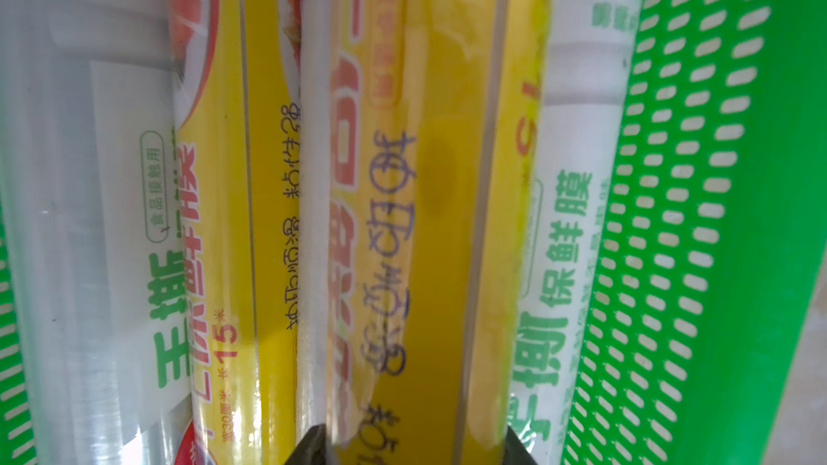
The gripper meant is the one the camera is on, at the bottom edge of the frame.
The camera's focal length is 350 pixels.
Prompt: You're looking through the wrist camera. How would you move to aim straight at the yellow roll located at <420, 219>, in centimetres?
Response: 0.2 cm right and 6.6 cm up.

